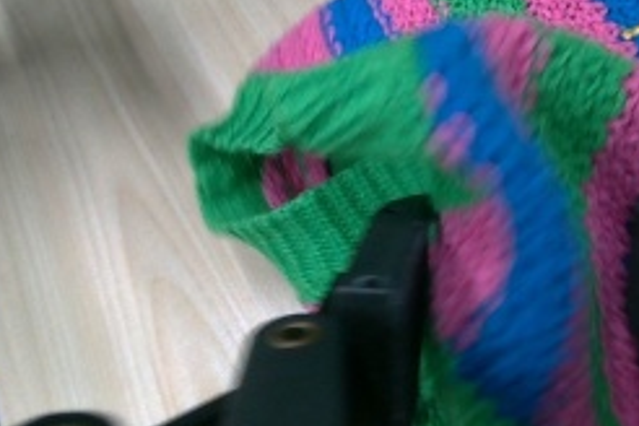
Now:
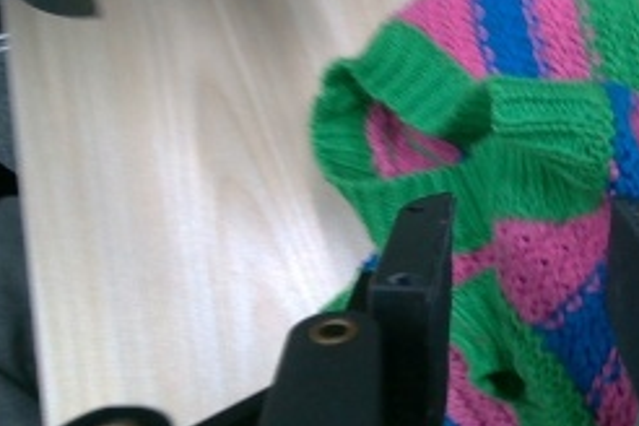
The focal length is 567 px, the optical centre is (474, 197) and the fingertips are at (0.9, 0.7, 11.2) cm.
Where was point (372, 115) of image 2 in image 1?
[265, 176]
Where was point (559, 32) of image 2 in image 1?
[414, 18]
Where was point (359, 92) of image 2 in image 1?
[234, 154]
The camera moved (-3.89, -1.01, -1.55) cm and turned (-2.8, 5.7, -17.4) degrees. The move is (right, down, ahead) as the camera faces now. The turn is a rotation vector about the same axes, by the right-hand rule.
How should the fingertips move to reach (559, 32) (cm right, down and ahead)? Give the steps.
In image 1: (414, 18)
Lens distortion: small
With the camera's turn undone = (414, 18) rotated by (2.8, -5.7, 17.4) degrees = (418, -33)
Disparity in x = 418 - 559 = -141 px
Pixels from centre = 418 - 474 = -56 px
Depth = (focal length × move right - pixels from centre × move ahead) / disparity = (567 × (-3.89) - (-56) × (-1.55)) / (-141) = (-2205.63 - 86.8) / (-141) = -2292.43 / (-141) = 16.3 cm
Right of the camera = (x - centre x) × depth / focal length = (559 - 474) × 16.3 / 567 = 2.4 cm
Down from the camera = (y - centre y) × depth / focal length = (32 - 197) × 16.3 / 567 = -4.7 cm
Offset = (right, down, depth) - fingertips = (2.4, -4.7, 16.3) - (0.9, 0.7, 11.2) = (1.5, -5.4, 5.1) cm
If I closed now, would that point be between the fingertips? no
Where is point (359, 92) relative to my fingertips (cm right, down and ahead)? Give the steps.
In image 1: (234, 154)
Lens distortion: small
With the camera's turn undone = (234, 154) rotated by (2.8, -5.7, 17.4) degrees = (193, 41)
Disparity in x = 193 - 359 = -166 px
Pixels from centre = 193 - 474 = -281 px
Depth = (focal length × move right - pixels from centre × move ahead) / disparity = (567 × (-3.89) - (-281) × (-1.55)) / (-166) = (-2205.63 - 435.55) / (-166) = -2641.18 / (-166) = 15.9 cm
Right of the camera = (x - centre x) × depth / focal length = (359 - 474) × 15.9 / 567 = -3.2 cm
Down from the camera = (y - centre y) × depth / focal length = (92 - 197) × 15.9 / 567 = -2.9 cm
Offset = (right, down, depth) - fingertips = (-3.2, -2.9, 15.9) - (0.9, 0.7, 11.2) = (-4.1, -3.6, 4.7) cm
If I closed now, would that point be between the fingertips? no
